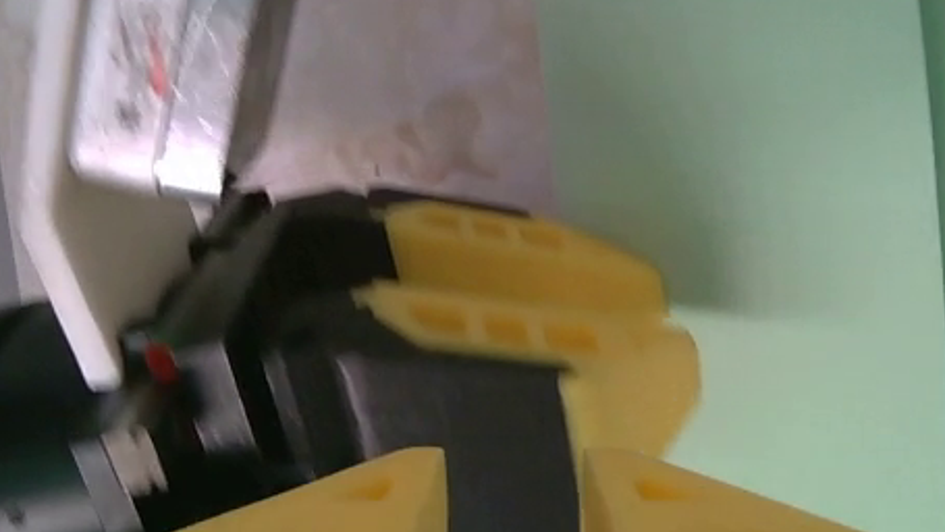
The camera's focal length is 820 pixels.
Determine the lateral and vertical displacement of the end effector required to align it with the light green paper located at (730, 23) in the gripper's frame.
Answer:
It's 4.6 cm to the right and 2.7 cm up.
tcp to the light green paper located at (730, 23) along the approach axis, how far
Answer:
10.0 cm in the pointing direction.
